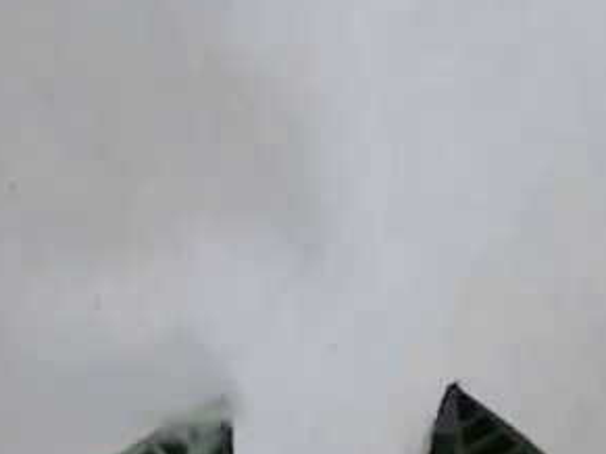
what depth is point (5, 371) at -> about 0.148 m
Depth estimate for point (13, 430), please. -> about 0.149 m
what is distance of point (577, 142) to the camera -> about 0.162 m
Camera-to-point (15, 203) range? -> about 0.148 m
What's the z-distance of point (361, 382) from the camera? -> about 0.157 m
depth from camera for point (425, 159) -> about 0.158 m
